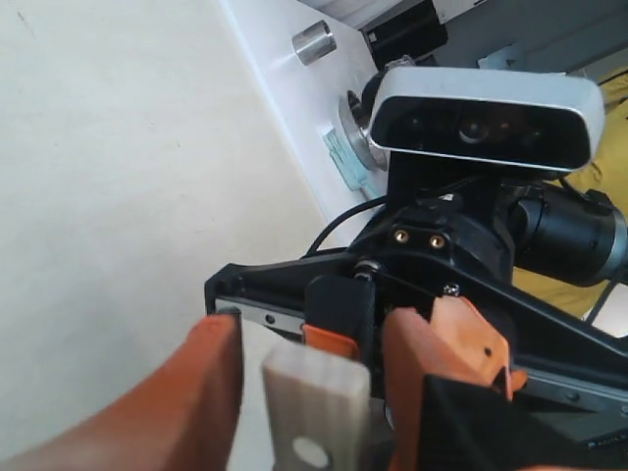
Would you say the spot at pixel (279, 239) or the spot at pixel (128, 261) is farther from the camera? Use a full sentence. When the spot at pixel (279, 239) and the spot at pixel (128, 261) are compared by camera distance, the farther is the spot at pixel (279, 239).
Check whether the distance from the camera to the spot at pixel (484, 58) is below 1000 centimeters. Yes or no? yes
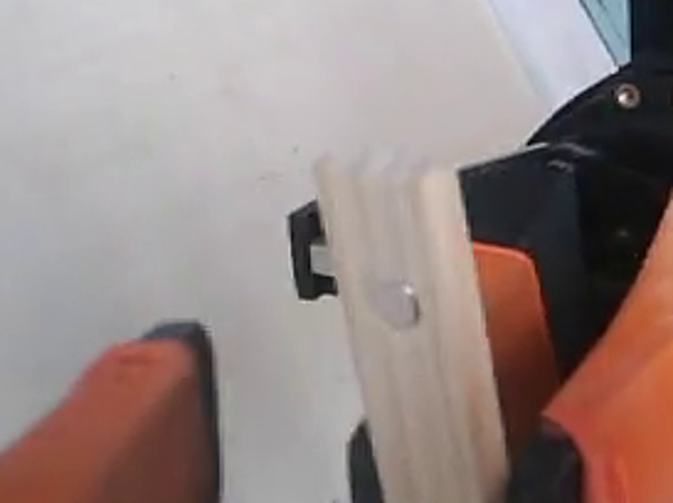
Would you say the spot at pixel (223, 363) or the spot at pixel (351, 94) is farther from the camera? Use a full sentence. When the spot at pixel (223, 363) and the spot at pixel (351, 94) are compared by camera distance, the farther is the spot at pixel (351, 94).
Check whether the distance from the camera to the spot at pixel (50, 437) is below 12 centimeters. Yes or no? yes
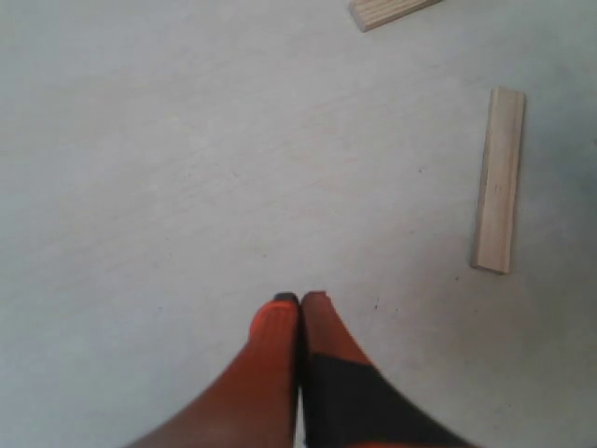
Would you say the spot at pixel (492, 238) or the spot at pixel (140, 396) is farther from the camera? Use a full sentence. When the spot at pixel (492, 238) and the spot at pixel (140, 396) are compared by camera distance, the farther is the spot at pixel (492, 238).
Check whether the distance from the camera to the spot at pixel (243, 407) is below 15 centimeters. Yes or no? yes
